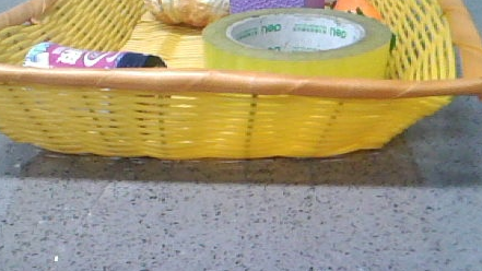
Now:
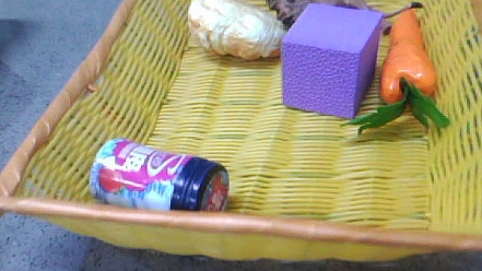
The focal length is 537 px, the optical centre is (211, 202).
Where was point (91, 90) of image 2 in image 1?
[33, 23]
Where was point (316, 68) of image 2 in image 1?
[264, 7]
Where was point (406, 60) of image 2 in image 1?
[351, 3]
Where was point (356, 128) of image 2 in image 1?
hidden
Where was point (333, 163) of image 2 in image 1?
hidden
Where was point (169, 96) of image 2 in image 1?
hidden
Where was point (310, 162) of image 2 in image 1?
hidden
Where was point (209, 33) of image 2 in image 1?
out of view
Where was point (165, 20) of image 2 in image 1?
out of view
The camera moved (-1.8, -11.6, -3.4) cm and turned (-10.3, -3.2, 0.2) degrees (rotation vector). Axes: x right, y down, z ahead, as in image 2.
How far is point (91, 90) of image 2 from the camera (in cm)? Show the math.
Same point in image 1: (33, 23)
Lens distortion: small
Corrected for the turn = (33, 23) rotated by (10.3, 3.2, -0.2) degrees = (52, -87)
Parallax in y = -87 - 90 = -177 px
Pixels from centre = -87 - 202 = -289 px
Depth = (focal length * move down - pixels from centre * move ahead) / parallax = (537 * (-11.6) - (-289) * (-3.4)) / (-177) = (-6229.2 - 982.6) / (-177) = -7211.8 / (-177) = 40.7 cm
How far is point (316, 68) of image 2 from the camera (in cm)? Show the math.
Same point in image 1: (264, 7)
Lens distortion: small
Corrected for the turn = (264, 7) rotated by (10.3, 3.2, -0.2) degrees = (300, -114)
Parallax in y = -114 - 68 = -182 px
Pixels from centre = -114 - 202 = -316 px
Depth = (focal length * move down - pixels from centre * move ahead) / parallax = (537 * (-11.6) - (-316) * (-3.4)) / (-182) = (-6229.2 - 1074.4) / (-182) = -7303.6 / (-182) = 40.1 cm
